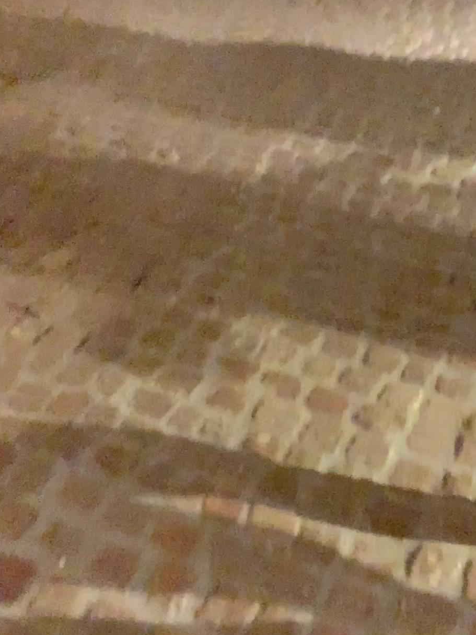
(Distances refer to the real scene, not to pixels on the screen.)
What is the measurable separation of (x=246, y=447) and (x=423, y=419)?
0.42 metres

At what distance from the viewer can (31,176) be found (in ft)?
9.25

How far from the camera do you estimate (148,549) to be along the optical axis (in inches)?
61.5

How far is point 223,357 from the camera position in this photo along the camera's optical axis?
6.79ft

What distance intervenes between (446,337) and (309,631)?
38.5 inches

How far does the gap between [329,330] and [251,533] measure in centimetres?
72

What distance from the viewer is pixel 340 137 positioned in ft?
10.4

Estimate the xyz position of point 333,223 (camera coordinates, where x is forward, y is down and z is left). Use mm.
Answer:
(2611, -290, -295)

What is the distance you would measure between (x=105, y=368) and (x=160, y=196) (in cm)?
88

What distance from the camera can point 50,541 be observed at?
61.6 inches

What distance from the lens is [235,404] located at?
1925 mm

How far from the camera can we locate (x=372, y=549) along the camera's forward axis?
1.59 meters

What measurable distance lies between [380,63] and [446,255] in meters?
1.70

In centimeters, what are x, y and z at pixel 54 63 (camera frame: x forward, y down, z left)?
(373, -112, 80)

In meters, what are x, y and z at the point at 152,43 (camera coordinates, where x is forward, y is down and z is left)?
(3.99, -1.28, 0.40)

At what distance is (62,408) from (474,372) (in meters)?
0.99

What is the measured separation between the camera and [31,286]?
7.48 ft

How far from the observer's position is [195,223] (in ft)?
8.48
